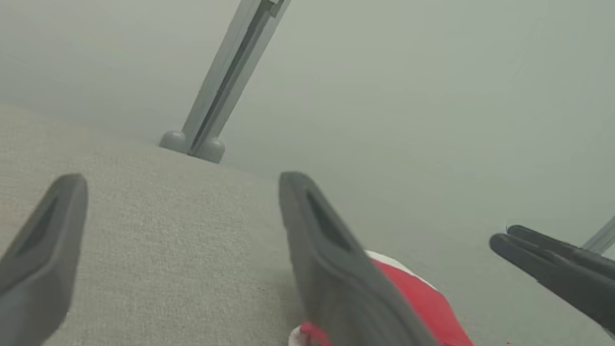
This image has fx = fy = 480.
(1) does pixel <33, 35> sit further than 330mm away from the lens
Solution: yes
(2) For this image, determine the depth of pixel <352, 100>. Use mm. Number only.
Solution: 861
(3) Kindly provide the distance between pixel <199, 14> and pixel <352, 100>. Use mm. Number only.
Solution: 312
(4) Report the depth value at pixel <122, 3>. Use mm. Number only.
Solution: 618
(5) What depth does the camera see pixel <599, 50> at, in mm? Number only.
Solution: 949
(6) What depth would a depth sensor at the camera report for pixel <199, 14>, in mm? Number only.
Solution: 669
